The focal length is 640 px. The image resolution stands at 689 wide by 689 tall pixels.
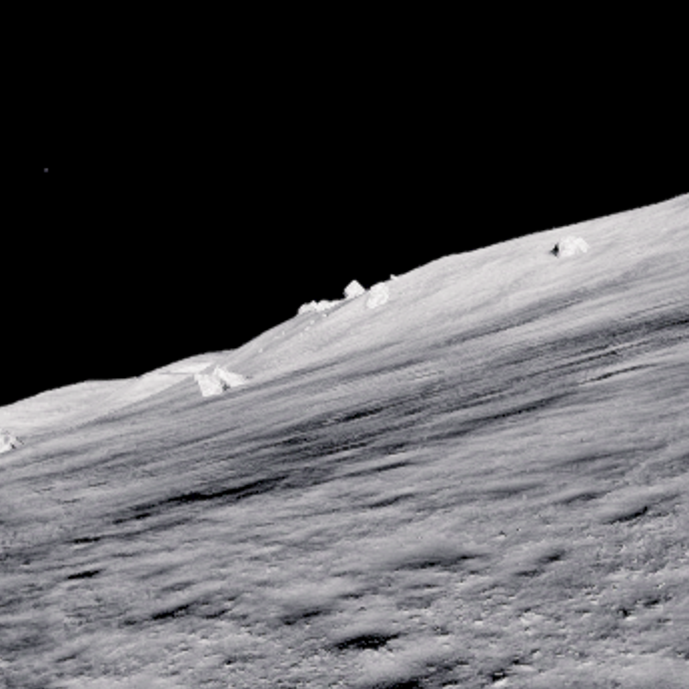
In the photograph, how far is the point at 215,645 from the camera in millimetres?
6638

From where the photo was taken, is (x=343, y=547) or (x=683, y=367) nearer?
(x=343, y=547)

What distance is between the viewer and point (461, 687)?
192 inches

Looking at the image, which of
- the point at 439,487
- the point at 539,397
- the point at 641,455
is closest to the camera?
the point at 641,455

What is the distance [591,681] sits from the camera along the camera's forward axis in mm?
4647

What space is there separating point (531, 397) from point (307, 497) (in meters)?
7.76

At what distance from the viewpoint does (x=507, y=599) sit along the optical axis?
20.5 ft

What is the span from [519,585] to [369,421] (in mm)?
15433

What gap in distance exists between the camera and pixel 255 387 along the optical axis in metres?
64.9

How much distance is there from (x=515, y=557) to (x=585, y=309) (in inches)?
1566

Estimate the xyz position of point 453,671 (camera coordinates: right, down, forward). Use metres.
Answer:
(0.88, 2.70, 5.14)

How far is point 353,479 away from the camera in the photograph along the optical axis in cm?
1345

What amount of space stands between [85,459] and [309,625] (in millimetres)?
37471

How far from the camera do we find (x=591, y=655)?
4987mm

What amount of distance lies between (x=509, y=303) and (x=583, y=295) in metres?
12.3

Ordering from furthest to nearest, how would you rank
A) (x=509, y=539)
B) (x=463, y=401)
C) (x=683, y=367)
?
(x=463, y=401), (x=683, y=367), (x=509, y=539)

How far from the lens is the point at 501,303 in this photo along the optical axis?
6876cm

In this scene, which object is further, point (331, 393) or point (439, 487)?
point (331, 393)

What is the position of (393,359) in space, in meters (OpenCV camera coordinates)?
(3.41, 1.45, 49.48)

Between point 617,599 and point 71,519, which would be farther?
point 71,519

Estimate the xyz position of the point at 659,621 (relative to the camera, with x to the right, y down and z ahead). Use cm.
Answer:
(248, 225, 529)

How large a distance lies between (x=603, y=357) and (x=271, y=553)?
15721 millimetres

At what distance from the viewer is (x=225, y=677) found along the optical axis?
5.84m
